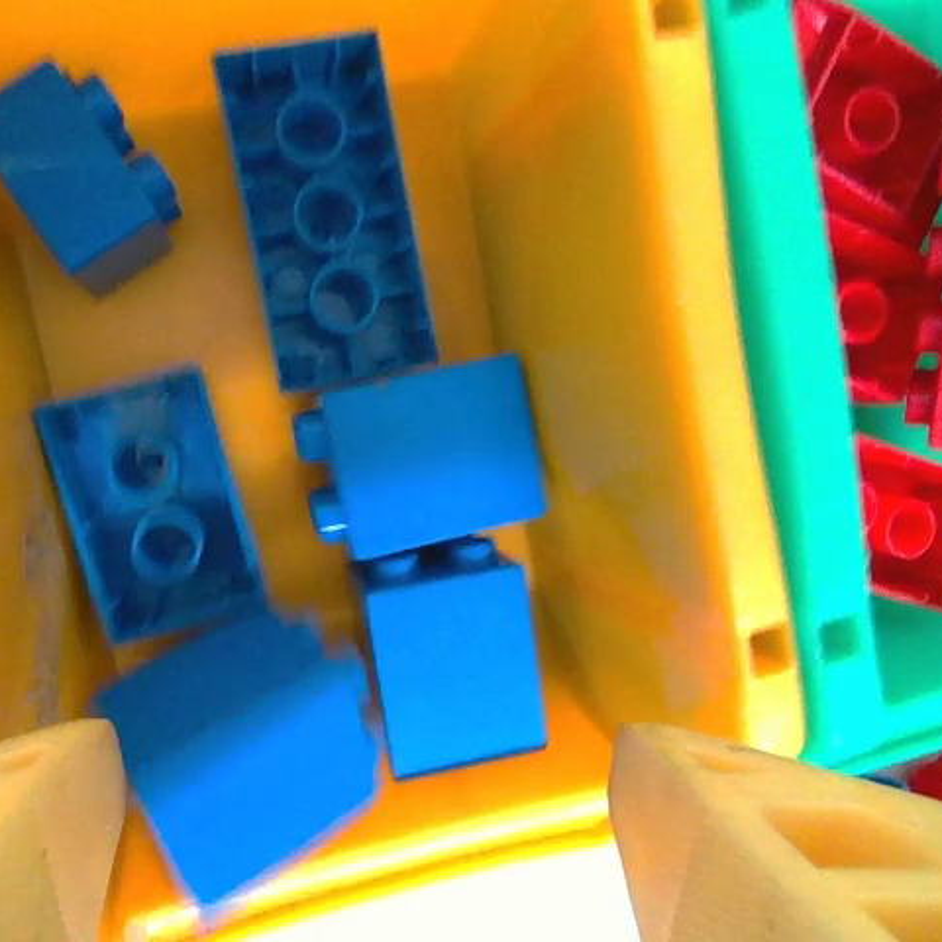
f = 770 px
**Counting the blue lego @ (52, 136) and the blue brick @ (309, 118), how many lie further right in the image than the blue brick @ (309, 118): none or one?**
none

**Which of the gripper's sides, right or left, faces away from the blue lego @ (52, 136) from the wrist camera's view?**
right

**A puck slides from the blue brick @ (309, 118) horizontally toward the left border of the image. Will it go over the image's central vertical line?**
no

